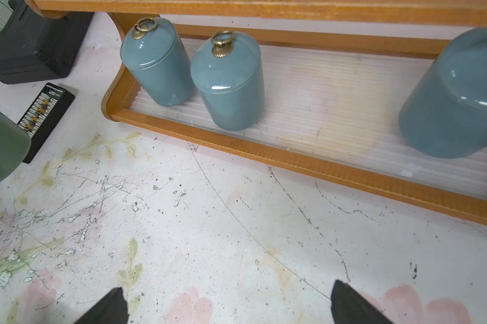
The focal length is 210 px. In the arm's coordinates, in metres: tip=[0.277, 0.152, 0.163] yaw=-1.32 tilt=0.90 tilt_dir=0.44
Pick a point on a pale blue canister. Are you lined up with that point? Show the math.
Pale blue canister: at (152, 51)
Where the gripper would land, going straight down: (260, 286)
Offset right in the image ≈ -0.101 m
Offset up in the image ≈ 0.229 m
Image right, in the arm's axes = (cos(yaw), sin(yaw)) = (cos(-1.32), sin(-1.32)) = (0.248, -0.969)
Image up, in the arm's axes = (-sin(yaw), cos(yaw)) = (0.969, 0.248)
Move = offset right × image right + offset up × image up = -0.101 × (0.248, -0.969) + 0.229 × (0.969, 0.248) = (0.197, 0.155) m
New position = tip + move = (0.277, 0.152) + (0.197, 0.155) = (0.474, 0.307) m
Length of the move = √(0.197² + 0.155²) = 0.251 m
Lined up (within 0.02 m)? 0.251 ≥ 0.02, so no
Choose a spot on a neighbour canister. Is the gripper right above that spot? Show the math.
Neighbour canister: at (470, 101)
Where the gripper would land, going straight down: (260, 286)
Offset right in the image ≈ 0.164 m
Offset up in the image ≈ 0.117 m
Image right, in the arm's axes = (cos(yaw), sin(yaw)) = (cos(-1.32), sin(-1.32)) = (0.248, -0.969)
Image up, in the arm's axes = (-sin(yaw), cos(yaw)) = (0.969, 0.248)
Move = offset right × image right + offset up × image up = 0.164 × (0.248, -0.969) + 0.117 × (0.969, 0.248) = (0.154, -0.130) m
New position = tip + move = (0.277, 0.152) + (0.154, -0.130) = (0.431, 0.022) m
Length of the move = √(0.154² + (-0.130)²) = 0.202 m
Lined up (within 0.02 m)? 0.202 ≥ 0.02, so no
